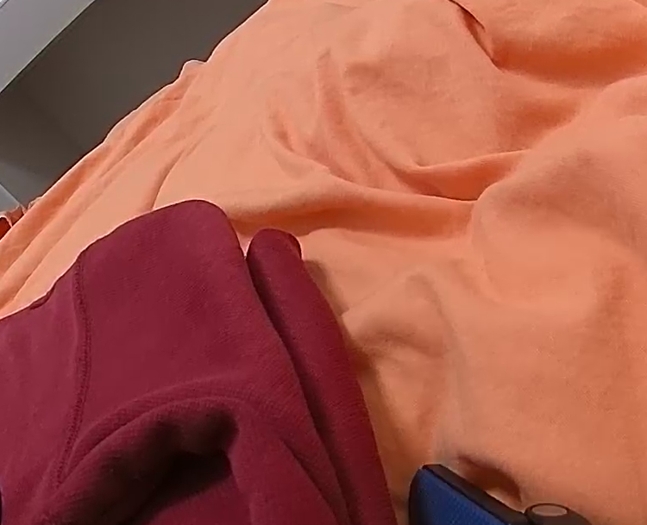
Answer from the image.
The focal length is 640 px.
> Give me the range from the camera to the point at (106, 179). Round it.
About 53 centimetres.
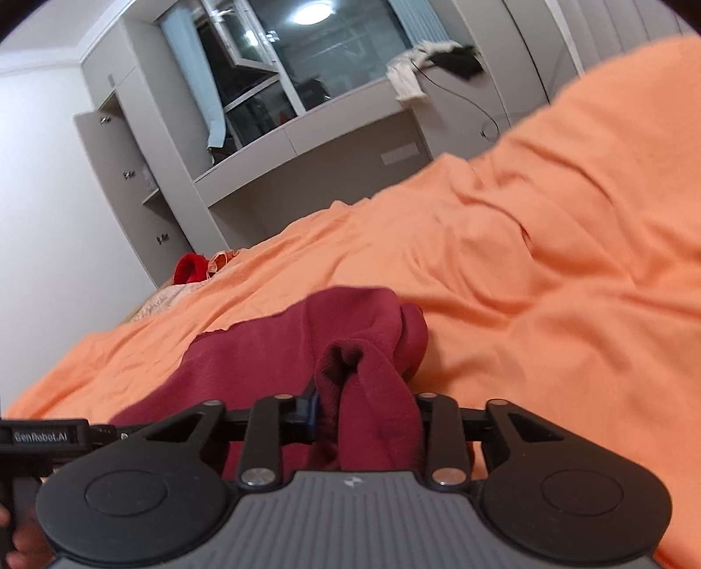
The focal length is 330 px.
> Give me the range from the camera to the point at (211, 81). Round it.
About 176 centimetres.
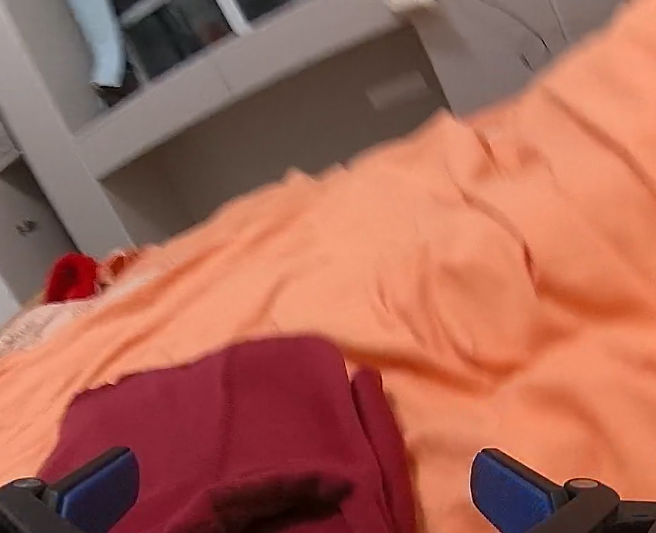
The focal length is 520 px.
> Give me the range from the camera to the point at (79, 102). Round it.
About 202 centimetres.
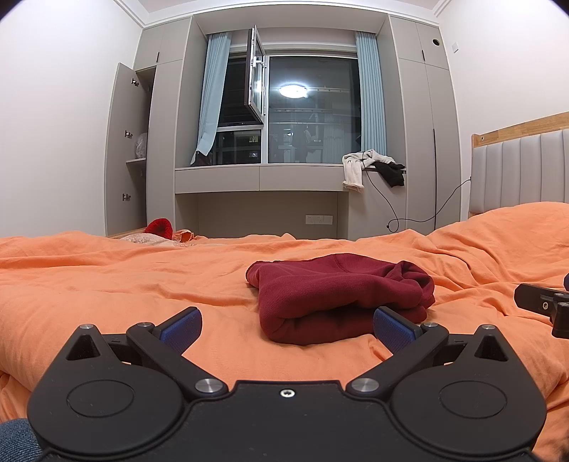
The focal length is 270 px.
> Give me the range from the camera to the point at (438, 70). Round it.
About 176 centimetres.
